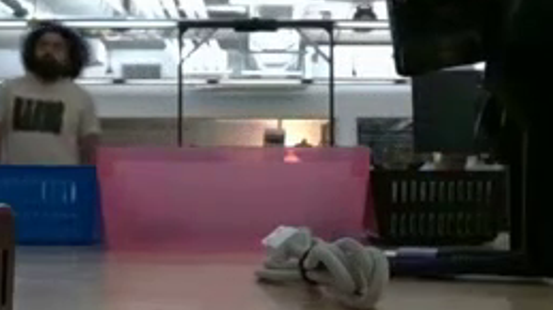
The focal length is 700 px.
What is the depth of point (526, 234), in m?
0.270
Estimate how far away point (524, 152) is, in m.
0.275
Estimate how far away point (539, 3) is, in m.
0.223
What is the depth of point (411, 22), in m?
0.304
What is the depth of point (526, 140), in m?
0.270
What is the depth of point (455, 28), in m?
0.299
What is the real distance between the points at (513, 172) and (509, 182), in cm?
0.5
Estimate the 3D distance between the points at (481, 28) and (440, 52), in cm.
2.6
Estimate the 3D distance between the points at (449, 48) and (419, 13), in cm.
3.0
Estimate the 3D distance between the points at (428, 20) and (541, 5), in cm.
8.3
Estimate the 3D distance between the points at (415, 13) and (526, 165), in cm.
8.1
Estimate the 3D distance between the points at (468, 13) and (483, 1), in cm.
0.8
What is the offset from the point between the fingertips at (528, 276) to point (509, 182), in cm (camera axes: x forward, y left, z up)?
3.4, -0.4, 3.6
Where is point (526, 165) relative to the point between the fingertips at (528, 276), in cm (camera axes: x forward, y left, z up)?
-1.6, 0.7, 4.7
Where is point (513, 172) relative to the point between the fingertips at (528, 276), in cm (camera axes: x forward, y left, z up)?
3.3, -0.6, 4.1
